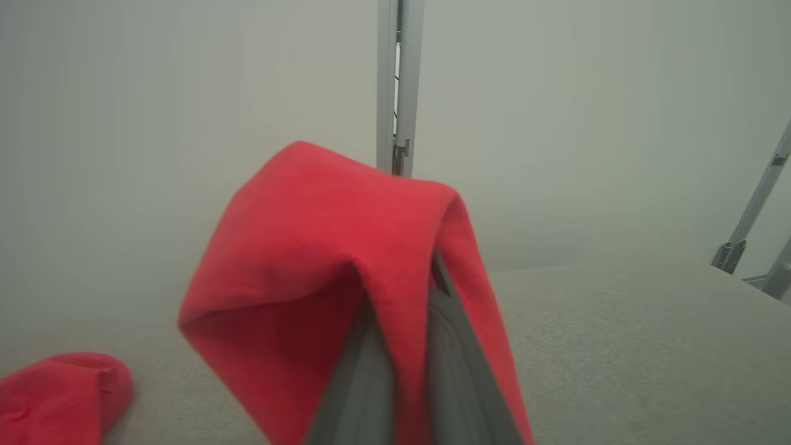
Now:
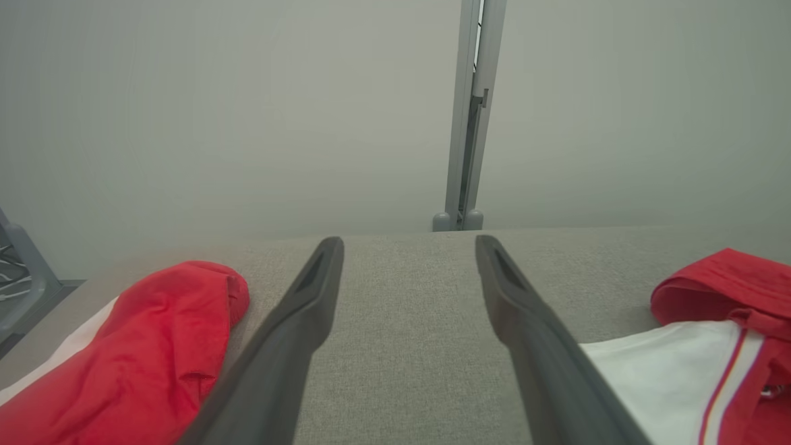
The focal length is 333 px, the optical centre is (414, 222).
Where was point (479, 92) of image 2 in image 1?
[401, 142]
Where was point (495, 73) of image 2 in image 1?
[415, 123]
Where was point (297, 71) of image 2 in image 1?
[209, 121]
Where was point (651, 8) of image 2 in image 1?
[552, 66]
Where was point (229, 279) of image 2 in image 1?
[102, 374]
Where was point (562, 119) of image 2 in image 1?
[482, 165]
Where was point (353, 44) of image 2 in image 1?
[269, 95]
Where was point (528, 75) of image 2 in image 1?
[446, 125]
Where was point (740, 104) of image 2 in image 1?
[636, 147]
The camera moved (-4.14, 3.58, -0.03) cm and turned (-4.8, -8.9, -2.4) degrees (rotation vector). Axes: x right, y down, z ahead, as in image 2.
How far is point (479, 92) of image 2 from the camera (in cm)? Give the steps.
Same point in image 1: (401, 142)
Lens distortion: small
With the camera's turn undone = (401, 142) rotated by (4.8, 8.9, 2.4) degrees = (457, 112)
Shift in x = 457 − 479 = -22 px
Pixels from centre = 457 − 414 = 43 px
Depth = (focal length × move right − pixels from centre × move ahead) ÷ shift = (333 × (-4.14) − 43 × (-0.03)) ÷ (-22) = (-1378.62 − (-1.29)) ÷ (-22) = -1377.33 ÷ (-22) = 62.6 cm
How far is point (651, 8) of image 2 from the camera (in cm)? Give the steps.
Same point in image 1: (552, 66)
Lens distortion: too large to triangulate
Estimated depth ≈ 55.6 cm
